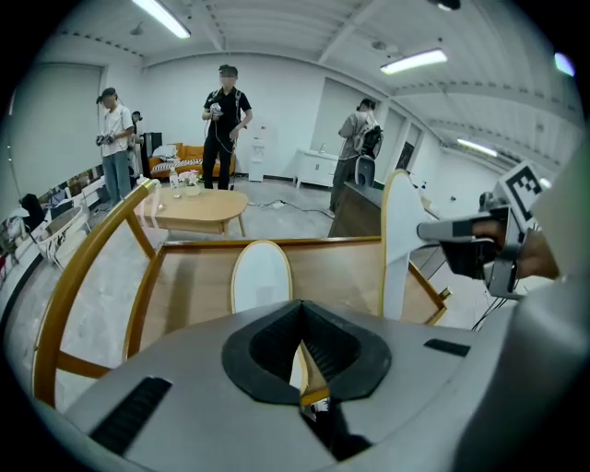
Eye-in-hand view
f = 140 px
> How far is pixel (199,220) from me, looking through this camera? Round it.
approximately 70 cm
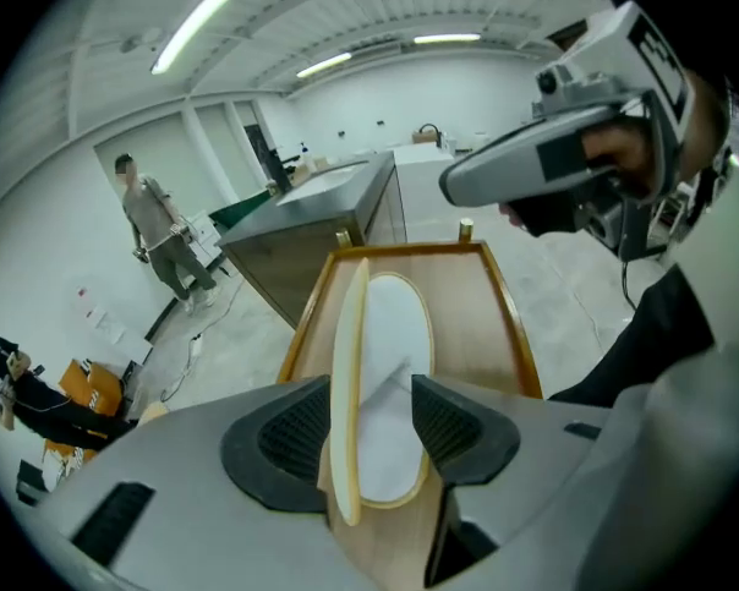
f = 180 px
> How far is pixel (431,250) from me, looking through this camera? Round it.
approximately 31 cm
